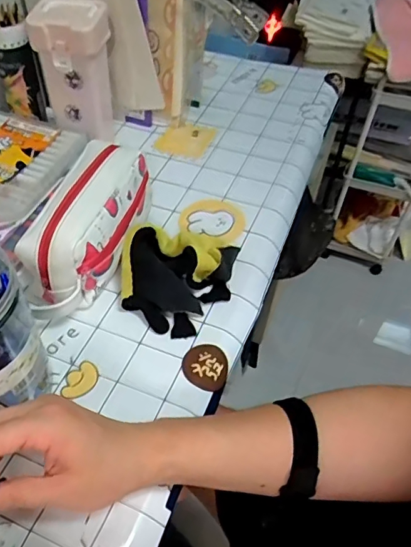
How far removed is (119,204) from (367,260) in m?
1.29

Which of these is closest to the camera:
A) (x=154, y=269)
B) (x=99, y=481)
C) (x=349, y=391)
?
(x=99, y=481)

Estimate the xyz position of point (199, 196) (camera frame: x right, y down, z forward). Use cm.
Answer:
(-0.9, -10.0, 64.4)

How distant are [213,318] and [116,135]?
0.36 m

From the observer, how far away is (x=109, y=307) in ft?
1.63

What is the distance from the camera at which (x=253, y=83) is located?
82.9cm

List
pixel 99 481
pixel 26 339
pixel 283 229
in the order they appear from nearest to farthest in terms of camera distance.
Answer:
pixel 99 481 < pixel 26 339 < pixel 283 229

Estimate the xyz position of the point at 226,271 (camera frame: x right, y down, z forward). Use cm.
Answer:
(2.1, 0.0, 51.8)

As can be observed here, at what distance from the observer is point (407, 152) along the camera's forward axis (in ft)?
4.77

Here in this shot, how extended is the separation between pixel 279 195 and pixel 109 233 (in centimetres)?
25.8

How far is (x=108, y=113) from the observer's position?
26.84 inches

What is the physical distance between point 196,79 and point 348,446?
571 mm

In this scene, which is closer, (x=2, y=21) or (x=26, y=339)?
(x=26, y=339)

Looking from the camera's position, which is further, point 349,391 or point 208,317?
point 208,317

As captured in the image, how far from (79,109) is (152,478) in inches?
18.80

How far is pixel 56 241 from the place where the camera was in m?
0.44

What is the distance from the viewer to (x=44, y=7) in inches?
22.18

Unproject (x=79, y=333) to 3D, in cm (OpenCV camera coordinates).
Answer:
(-12.9, 6.2, 47.4)

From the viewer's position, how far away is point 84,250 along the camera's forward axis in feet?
1.46

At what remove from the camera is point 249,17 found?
644mm

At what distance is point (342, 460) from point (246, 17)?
0.54 m

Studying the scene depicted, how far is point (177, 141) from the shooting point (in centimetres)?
74.0
